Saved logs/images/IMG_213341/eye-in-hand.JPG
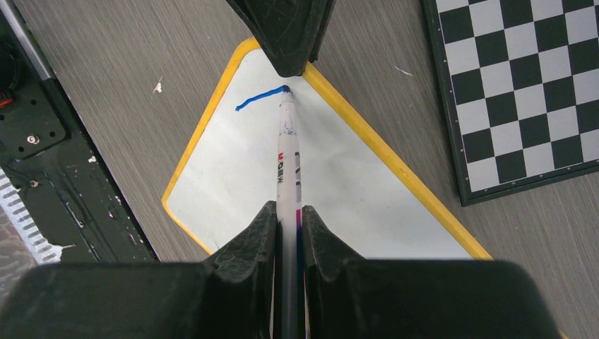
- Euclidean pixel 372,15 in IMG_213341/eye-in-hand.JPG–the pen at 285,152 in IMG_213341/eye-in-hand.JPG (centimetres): 31
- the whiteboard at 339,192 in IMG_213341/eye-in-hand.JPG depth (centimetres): 18
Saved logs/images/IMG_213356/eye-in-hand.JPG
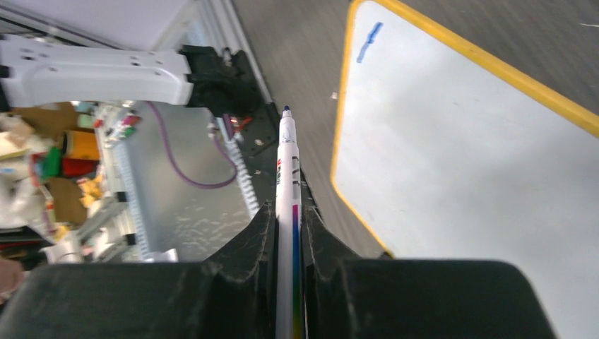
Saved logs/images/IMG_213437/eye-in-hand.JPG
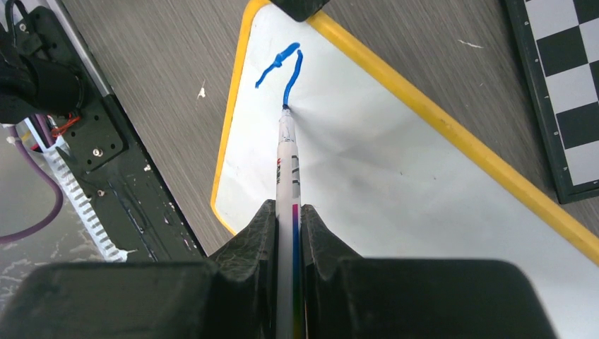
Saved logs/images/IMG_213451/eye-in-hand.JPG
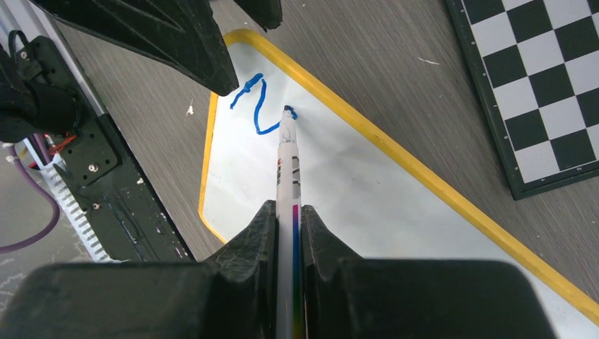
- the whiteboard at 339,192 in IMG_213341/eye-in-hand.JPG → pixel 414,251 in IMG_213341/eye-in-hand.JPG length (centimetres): 5
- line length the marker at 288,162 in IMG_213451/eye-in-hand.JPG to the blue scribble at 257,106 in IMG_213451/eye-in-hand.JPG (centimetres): 6
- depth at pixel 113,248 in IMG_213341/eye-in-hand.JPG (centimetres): 38
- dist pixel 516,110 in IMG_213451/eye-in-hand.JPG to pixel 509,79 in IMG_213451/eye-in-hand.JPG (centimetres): 3
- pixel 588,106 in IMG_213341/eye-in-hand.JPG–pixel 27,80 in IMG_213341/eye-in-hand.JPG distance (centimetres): 66
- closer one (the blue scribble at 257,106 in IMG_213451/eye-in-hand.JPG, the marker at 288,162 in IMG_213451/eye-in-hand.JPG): marker
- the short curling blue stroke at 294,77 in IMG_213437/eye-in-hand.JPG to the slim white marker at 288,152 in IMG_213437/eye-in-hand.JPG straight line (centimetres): 4
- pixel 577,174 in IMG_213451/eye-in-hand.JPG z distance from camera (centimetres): 32
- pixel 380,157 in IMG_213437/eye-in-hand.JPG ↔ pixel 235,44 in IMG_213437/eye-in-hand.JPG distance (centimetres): 27
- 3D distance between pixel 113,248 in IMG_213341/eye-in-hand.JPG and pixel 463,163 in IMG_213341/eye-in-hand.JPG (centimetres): 44
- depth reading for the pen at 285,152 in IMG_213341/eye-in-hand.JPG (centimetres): 13
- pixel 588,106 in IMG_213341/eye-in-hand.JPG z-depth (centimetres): 36
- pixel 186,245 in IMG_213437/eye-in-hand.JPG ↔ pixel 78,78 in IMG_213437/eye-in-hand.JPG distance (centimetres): 24
